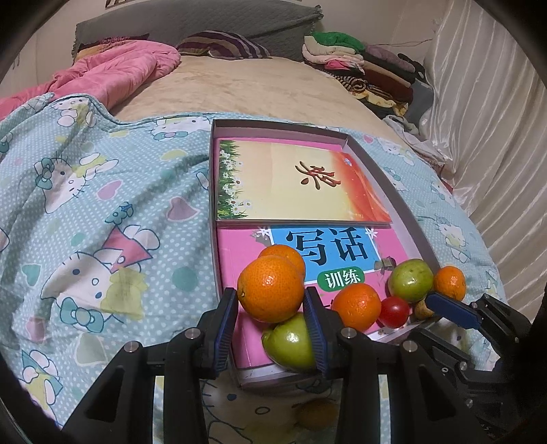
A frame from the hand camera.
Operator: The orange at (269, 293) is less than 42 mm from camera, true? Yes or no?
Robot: no
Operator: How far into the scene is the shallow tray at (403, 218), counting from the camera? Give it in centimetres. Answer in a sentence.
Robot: The estimated depth of the shallow tray at (403, 218) from the camera is 22.9 cm.
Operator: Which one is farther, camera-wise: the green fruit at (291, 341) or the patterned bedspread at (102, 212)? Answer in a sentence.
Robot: For the green fruit at (291, 341) versus the patterned bedspread at (102, 212), the deeper object is the patterned bedspread.
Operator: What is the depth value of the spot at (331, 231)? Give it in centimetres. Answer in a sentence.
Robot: The depth of the spot at (331, 231) is 20.9 cm.
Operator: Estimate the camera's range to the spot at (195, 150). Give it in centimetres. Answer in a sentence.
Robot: The depth of the spot at (195, 150) is 24.3 cm.
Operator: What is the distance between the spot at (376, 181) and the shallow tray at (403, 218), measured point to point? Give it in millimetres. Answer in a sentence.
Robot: Measured in 3D, the distance from the spot at (376, 181) to the shallow tray at (403, 218) is 72 mm.
